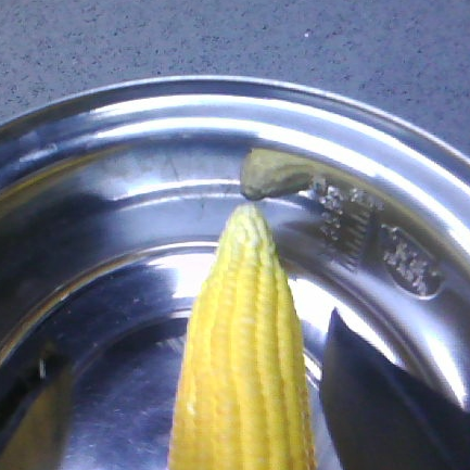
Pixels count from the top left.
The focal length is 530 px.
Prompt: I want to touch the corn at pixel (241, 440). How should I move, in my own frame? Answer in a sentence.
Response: Along the gripper's own axes, the corn at pixel (241, 440) is offset from the fingertips by 0.009 meters right, 0.007 meters down and 0.012 meters back.

